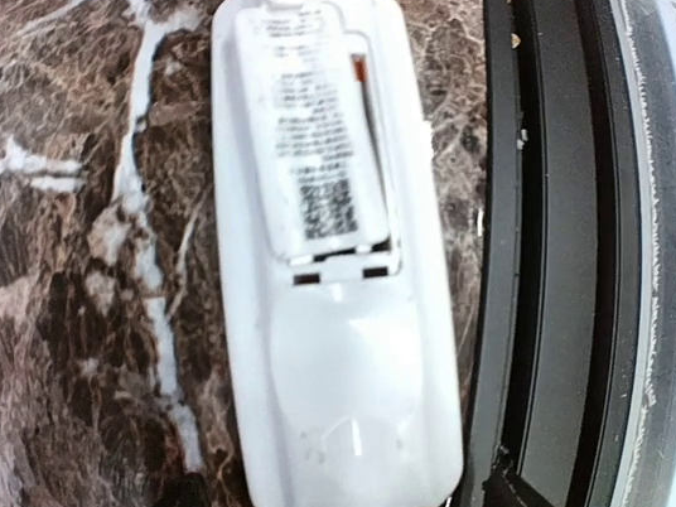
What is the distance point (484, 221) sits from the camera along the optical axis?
0.111m

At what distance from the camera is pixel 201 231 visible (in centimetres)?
10.3

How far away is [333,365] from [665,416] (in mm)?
117

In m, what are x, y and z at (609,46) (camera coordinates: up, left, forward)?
(0.077, -0.100, 0.126)

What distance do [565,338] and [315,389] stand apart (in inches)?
2.92

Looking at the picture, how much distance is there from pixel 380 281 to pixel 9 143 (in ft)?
0.368

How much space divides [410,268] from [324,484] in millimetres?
48

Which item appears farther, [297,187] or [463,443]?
[463,443]

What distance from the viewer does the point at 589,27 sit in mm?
127

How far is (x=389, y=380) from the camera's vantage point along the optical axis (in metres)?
0.084

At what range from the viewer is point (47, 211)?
98 mm

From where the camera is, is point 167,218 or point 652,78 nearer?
point 167,218

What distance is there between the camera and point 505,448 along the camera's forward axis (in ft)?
0.343

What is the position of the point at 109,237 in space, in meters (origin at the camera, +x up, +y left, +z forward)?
(0.004, 0.058, 0.100)

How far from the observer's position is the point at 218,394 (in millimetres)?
98

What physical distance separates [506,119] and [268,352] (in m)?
0.092

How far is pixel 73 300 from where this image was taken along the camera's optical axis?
97 millimetres

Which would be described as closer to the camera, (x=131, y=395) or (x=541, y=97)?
(x=131, y=395)

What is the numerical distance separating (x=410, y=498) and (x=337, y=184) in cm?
6.8

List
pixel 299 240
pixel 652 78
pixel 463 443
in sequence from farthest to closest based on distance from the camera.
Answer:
pixel 652 78 > pixel 463 443 > pixel 299 240

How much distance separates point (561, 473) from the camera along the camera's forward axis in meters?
0.104

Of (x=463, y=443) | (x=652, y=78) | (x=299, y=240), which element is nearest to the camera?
(x=299, y=240)

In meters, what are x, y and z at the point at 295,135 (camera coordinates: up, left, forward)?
(0.023, 0.008, 0.084)
